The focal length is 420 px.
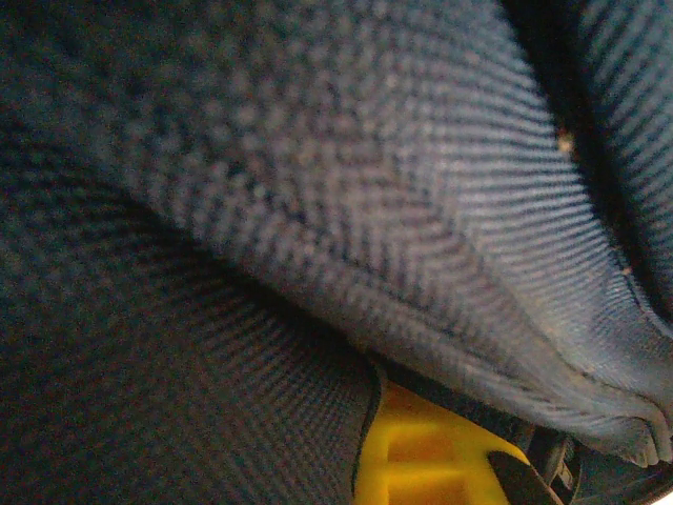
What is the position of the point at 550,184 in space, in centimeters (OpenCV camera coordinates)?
(3.2, -1.0, 6.1)

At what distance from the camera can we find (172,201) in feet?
0.139

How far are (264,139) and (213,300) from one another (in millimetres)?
19

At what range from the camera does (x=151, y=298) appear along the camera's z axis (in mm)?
43

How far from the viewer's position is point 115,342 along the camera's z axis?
4.0cm

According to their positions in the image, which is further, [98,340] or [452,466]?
[452,466]

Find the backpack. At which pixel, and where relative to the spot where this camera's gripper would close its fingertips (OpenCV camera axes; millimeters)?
(315, 210), offset (-3, -39, -47)

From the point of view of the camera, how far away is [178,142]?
40 millimetres

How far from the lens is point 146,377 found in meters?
0.041

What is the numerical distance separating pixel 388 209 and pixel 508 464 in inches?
1.64

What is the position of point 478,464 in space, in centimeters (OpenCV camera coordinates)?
(2.1, 3.0, 6.0)

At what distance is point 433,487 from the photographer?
5.8 cm

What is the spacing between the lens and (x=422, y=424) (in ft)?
0.236

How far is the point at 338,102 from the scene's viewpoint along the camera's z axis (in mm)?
44

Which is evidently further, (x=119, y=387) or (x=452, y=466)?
(x=452, y=466)
